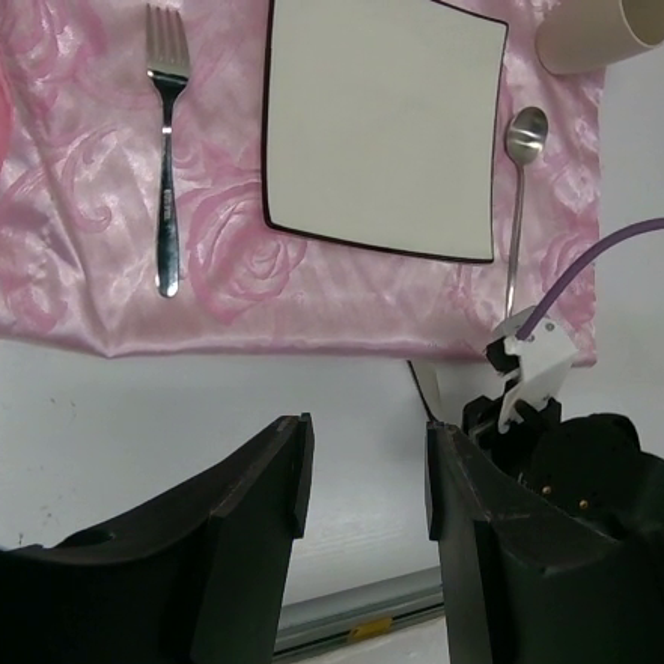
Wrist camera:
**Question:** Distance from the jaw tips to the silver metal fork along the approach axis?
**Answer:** roughly 0.319 metres

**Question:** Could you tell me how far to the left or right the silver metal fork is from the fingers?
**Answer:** left 0.142 metres

